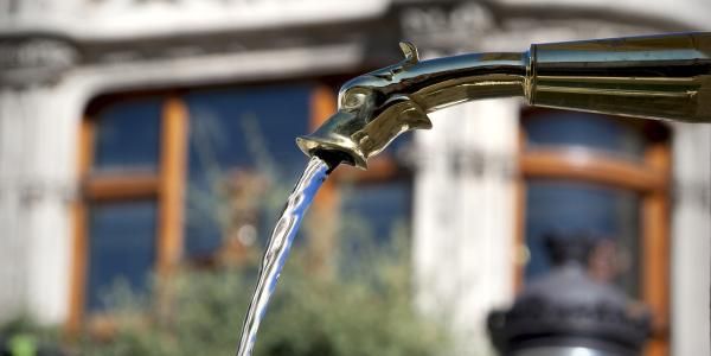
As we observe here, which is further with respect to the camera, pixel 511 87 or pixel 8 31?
pixel 8 31

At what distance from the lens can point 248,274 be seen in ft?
56.0

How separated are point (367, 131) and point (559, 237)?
5827mm

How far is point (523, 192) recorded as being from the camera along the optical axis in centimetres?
1967

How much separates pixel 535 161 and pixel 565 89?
16.4m

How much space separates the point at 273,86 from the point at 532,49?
17.5m

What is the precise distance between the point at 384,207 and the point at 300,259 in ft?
9.84

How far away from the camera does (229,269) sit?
16.9m

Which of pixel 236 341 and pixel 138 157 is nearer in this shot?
pixel 236 341

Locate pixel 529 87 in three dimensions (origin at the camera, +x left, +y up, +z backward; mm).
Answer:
(-186, 97, -3285)

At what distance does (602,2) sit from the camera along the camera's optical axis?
19.6 m

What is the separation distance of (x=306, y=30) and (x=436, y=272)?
12.4ft

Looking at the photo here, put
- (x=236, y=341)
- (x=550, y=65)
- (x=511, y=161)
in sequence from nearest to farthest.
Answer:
1. (x=550, y=65)
2. (x=236, y=341)
3. (x=511, y=161)

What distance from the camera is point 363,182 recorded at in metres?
19.7

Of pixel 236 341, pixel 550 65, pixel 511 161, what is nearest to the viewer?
pixel 550 65

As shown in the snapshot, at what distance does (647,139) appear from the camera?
66.1ft

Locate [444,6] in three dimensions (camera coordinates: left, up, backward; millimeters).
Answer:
(-560, 1071, -19175)

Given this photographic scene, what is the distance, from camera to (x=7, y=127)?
69.1 feet

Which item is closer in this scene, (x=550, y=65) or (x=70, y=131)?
(x=550, y=65)

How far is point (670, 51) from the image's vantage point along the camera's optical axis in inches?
129

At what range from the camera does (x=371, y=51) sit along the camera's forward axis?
2029 cm

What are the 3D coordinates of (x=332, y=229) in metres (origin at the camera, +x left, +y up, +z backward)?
(0.13, -0.30, -17.58)

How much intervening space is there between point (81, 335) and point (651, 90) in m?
15.6
